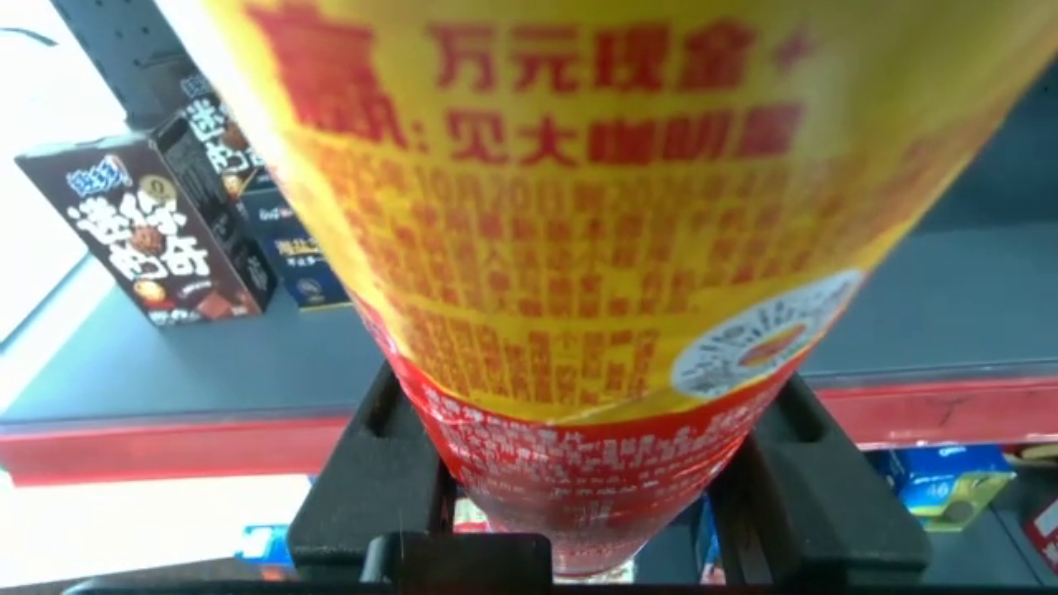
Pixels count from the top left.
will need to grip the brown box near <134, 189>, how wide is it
9.6cm

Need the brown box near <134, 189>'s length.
14.3cm

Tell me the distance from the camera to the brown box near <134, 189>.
33.6cm

